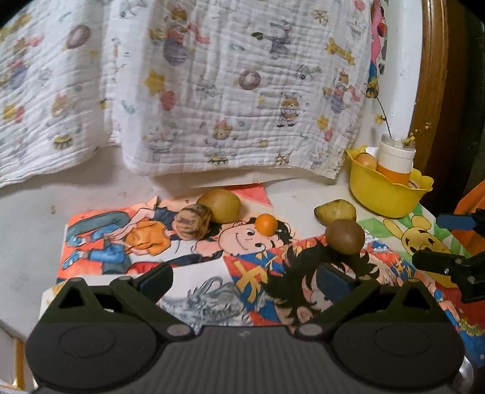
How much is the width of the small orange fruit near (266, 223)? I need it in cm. 3.5
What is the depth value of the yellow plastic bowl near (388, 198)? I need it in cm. 37.5
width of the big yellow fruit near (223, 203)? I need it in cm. 6.3
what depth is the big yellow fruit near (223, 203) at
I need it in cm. 34.1
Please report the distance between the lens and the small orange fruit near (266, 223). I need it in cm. 33.9
